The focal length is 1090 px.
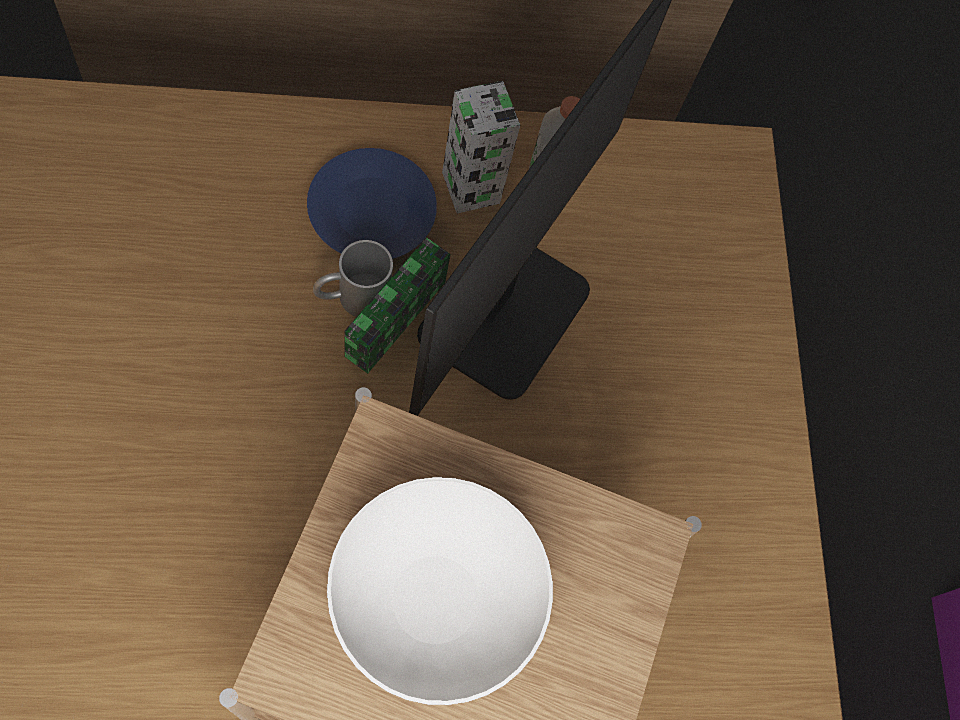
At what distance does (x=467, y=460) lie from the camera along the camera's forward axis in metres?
1.021

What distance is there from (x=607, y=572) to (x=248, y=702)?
336 millimetres

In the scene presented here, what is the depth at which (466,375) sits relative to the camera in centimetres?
146.8

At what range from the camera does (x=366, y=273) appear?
150.6 centimetres

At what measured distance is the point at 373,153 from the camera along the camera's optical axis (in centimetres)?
156.4

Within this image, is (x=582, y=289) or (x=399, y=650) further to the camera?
(x=582, y=289)

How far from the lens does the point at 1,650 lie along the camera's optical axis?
1.274 m

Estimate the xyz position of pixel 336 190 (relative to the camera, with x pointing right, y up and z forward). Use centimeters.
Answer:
(-20.4, 24.1, 154.7)

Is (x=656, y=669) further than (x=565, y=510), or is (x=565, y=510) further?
(x=656, y=669)

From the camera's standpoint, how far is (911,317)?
2308 millimetres

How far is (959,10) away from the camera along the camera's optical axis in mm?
2647

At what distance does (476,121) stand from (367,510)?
25.08 inches

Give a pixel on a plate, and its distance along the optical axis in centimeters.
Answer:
(372, 201), 154.9 centimeters

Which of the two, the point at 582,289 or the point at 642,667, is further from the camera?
the point at 582,289

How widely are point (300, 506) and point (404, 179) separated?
0.496 meters

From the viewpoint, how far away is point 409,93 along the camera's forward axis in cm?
218.0

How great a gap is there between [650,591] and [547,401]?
505 millimetres

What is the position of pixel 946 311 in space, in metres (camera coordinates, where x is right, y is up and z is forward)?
(0.997, 0.104, 2.323)
